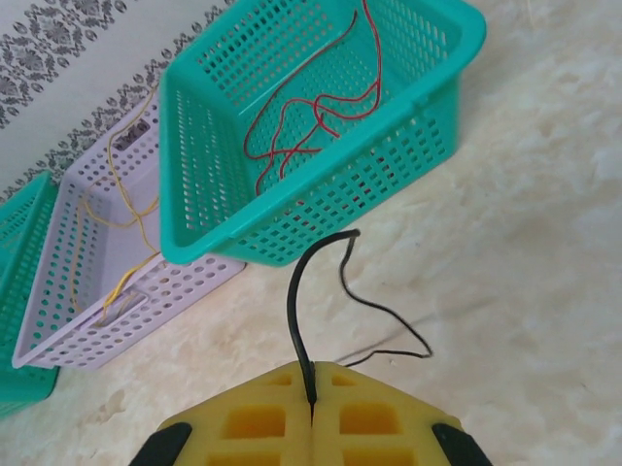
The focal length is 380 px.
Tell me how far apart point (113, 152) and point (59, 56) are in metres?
0.142

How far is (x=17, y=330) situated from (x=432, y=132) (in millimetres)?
498

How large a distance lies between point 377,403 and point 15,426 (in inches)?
23.49

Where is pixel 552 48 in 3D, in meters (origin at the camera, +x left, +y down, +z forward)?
(-0.197, -0.155, 0.309)

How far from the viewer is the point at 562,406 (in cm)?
19.8

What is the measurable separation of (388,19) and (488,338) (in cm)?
27.7

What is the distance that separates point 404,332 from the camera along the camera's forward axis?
263 millimetres

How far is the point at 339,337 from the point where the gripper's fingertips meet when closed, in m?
0.201

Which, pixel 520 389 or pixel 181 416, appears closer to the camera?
pixel 181 416

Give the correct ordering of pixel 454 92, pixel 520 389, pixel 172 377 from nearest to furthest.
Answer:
pixel 520 389, pixel 454 92, pixel 172 377

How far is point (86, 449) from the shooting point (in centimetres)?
38.4

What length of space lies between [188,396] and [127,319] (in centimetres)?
10.2

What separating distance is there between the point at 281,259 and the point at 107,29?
0.426 m

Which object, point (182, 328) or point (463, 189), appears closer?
point (463, 189)

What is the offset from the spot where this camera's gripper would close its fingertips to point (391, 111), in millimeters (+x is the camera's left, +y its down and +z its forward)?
(-46, -109, 130)

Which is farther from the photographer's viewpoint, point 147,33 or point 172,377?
point 147,33

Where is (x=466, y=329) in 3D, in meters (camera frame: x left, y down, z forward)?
(-0.099, 0.059, 0.243)

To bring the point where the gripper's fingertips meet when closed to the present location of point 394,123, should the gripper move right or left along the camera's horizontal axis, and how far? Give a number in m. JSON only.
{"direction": "right", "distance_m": 0.048}

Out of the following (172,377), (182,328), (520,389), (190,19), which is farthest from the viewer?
(190,19)

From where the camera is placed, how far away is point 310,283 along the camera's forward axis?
1.080ft

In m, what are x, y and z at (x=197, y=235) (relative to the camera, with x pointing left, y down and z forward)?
(0.091, -0.001, 0.306)

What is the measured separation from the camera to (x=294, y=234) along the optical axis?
30.5cm

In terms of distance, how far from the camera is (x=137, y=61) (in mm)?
547

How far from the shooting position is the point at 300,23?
0.482 metres

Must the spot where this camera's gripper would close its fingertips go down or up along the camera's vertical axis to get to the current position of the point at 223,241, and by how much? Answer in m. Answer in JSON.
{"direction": "up", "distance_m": 0.033}

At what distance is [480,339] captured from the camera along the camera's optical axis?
0.772 ft

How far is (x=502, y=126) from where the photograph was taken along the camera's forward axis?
299mm
